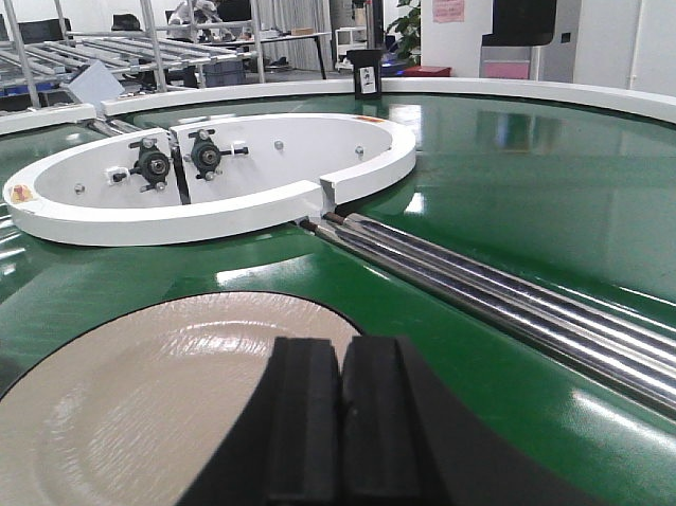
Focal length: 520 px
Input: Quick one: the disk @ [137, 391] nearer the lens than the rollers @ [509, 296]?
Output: yep
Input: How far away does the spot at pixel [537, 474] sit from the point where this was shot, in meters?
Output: 0.073 m
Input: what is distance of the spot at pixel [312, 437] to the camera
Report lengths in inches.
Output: 3.3 in
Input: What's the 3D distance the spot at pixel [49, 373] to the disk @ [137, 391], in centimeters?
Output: 5.3 cm
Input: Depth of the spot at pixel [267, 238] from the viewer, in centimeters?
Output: 60.3 cm
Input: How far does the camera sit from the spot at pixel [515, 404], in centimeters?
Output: 33.7 cm
